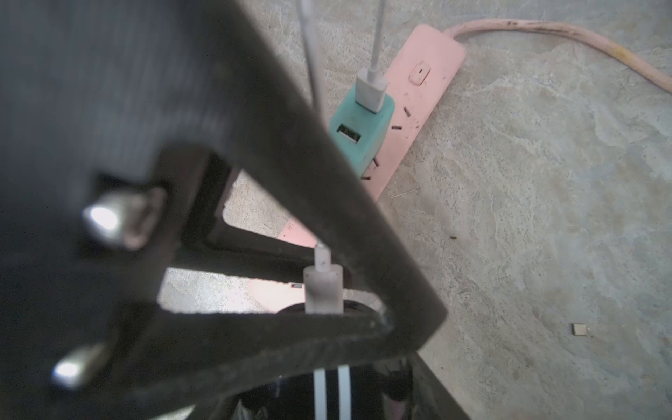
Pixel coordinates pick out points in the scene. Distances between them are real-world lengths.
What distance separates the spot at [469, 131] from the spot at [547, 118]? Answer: 2.6 inches.
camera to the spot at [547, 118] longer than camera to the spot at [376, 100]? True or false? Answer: True.
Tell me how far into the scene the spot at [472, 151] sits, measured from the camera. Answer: 7.8 inches.
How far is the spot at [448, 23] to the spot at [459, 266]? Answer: 8.0 inches.
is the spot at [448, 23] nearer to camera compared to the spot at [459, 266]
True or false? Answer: False.
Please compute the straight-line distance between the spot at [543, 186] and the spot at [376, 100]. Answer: 6.8 inches.
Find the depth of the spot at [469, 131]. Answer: 7.9 inches.
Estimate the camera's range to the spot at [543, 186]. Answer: 7.5 inches.
